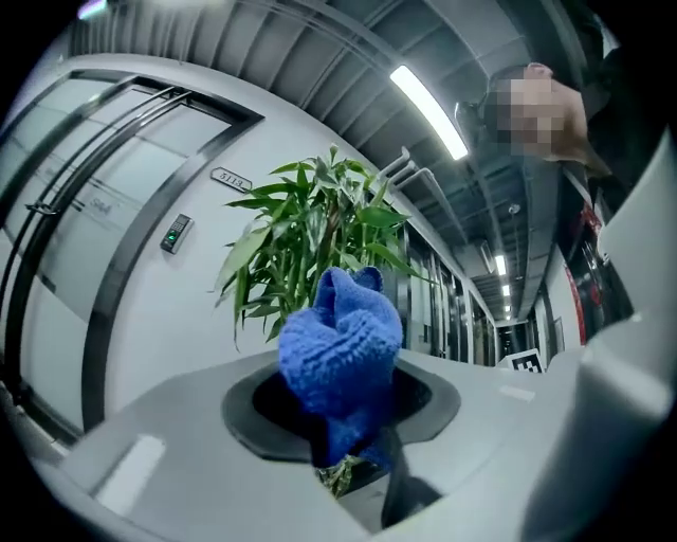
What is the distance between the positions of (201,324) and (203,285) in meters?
0.172

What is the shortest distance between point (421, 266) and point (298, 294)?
2129mm

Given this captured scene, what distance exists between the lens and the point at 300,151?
3.906ft

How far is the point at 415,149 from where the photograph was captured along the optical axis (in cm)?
168.4

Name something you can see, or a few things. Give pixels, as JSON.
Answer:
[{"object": "plant", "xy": [308, 238]}, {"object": "cloth", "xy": [342, 348]}]

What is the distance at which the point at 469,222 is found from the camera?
2424mm

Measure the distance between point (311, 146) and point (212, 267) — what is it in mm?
1378

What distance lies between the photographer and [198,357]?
48.9 centimetres

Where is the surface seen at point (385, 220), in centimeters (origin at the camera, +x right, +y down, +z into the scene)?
(11.4, -11.0, 35.8)

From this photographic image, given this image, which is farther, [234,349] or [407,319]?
[407,319]

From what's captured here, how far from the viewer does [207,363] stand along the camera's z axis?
502 millimetres

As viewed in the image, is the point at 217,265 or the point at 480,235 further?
the point at 480,235

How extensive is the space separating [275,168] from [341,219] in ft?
3.083

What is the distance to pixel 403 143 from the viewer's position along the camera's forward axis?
5.434 feet

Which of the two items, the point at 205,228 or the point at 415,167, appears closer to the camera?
the point at 205,228

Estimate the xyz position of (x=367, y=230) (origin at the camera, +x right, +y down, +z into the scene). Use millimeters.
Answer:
(97, -120, 499)

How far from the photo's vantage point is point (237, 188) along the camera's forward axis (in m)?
0.790

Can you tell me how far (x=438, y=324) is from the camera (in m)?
1.842
